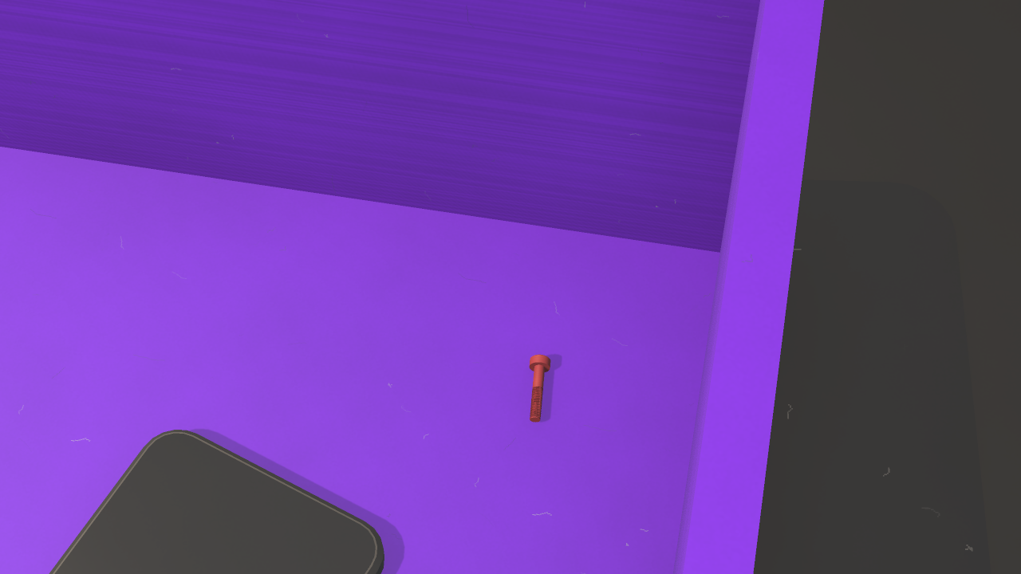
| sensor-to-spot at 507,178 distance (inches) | 22.2 |
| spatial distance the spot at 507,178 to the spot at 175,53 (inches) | 3.8 |
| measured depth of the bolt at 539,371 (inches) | 21.7 |
